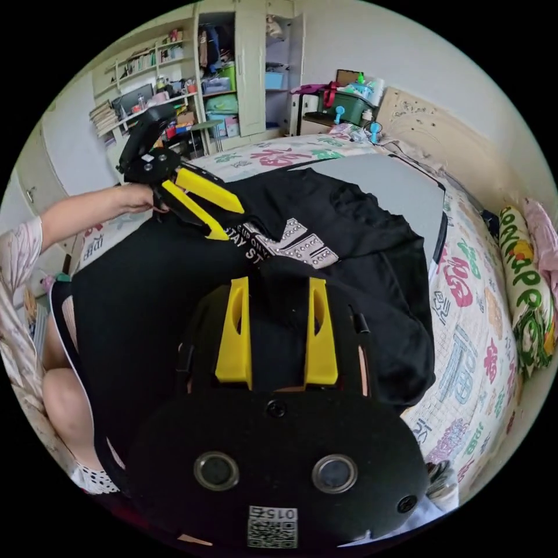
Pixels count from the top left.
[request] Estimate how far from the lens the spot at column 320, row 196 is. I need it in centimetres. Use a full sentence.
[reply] The depth of the spot at column 320, row 196 is 65.6 cm.
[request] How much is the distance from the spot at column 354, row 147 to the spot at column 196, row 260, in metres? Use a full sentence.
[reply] The segment joining the spot at column 354, row 147 and the spot at column 196, row 260 has a length of 1.989 m.
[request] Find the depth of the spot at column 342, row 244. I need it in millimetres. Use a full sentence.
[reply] Along the camera's viewing axis, the spot at column 342, row 244 is 517 mm out.
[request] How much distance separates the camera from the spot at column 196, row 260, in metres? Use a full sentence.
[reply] The camera sees the spot at column 196, row 260 at a depth of 0.482 m.
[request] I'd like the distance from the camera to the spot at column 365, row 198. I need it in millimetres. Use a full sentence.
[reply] Measured from the camera, the spot at column 365, row 198 is 665 mm away.
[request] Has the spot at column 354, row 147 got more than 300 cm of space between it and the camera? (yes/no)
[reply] no
